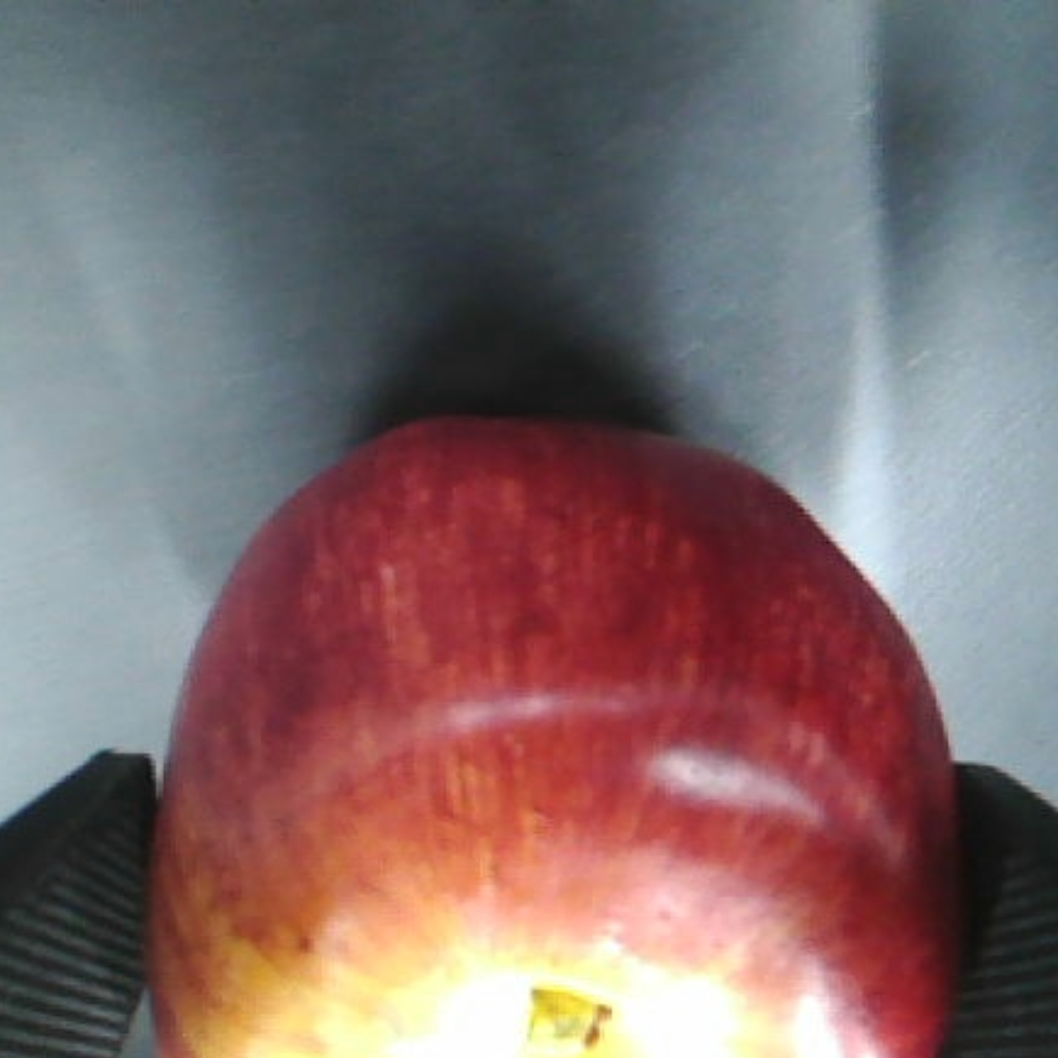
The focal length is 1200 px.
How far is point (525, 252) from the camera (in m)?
0.137
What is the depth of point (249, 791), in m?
0.091
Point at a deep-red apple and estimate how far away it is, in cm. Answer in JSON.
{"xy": [557, 864], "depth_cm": 8.5}
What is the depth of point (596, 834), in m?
0.086
